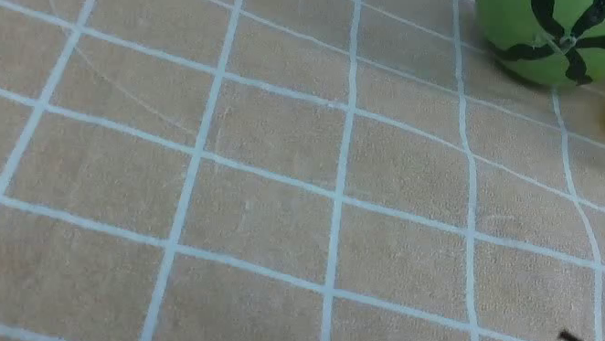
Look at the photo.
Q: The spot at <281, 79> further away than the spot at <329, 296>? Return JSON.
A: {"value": true}
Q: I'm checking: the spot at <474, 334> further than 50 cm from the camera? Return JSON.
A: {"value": false}
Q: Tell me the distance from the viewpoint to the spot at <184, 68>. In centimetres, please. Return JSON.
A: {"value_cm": 29.2}
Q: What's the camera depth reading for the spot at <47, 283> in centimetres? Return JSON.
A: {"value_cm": 21.9}
